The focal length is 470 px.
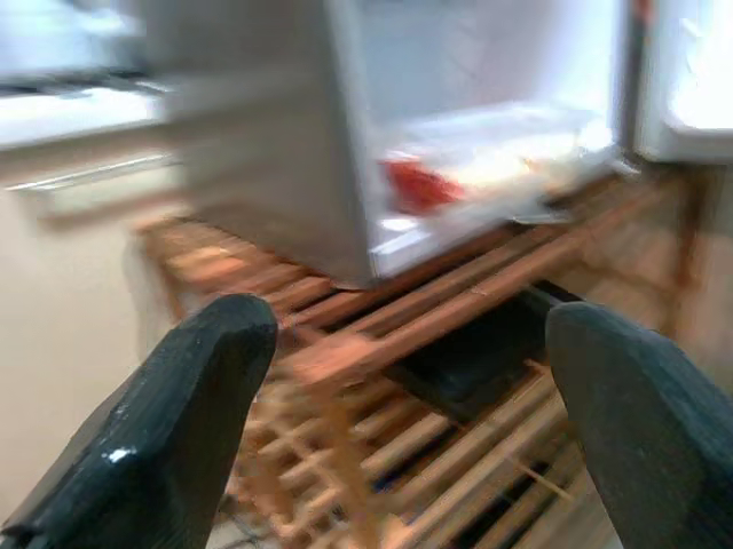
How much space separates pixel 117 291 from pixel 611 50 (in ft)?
2.198

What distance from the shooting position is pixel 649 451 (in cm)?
6.7

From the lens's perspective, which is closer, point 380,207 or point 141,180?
point 380,207

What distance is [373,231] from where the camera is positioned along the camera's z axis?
1.102ft

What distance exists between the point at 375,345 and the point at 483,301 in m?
0.095

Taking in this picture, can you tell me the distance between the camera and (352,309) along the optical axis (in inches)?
13.22

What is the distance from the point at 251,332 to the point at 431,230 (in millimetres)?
276

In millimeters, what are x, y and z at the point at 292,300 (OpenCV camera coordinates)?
(-58, 18, 344)

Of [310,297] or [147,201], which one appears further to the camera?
[147,201]

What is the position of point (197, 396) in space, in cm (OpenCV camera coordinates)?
(-2.4, 1.7, 6.5)

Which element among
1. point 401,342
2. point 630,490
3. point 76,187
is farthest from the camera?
point 76,187

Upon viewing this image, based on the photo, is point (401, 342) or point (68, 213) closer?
point (401, 342)

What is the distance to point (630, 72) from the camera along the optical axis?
488 mm

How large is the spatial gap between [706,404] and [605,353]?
0.018 metres

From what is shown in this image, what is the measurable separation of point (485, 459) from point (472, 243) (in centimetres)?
21.4

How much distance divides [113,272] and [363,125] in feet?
1.523

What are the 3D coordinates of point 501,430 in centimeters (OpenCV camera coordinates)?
(12.9, 15.5, 46.4)

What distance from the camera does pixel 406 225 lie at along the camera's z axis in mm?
351

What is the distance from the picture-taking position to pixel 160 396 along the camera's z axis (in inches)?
2.42

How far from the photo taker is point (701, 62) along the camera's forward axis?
0.452m

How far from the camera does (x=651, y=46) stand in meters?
0.475

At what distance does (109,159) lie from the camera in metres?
0.565

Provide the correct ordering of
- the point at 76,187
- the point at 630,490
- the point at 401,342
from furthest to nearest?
the point at 76,187 > the point at 401,342 > the point at 630,490
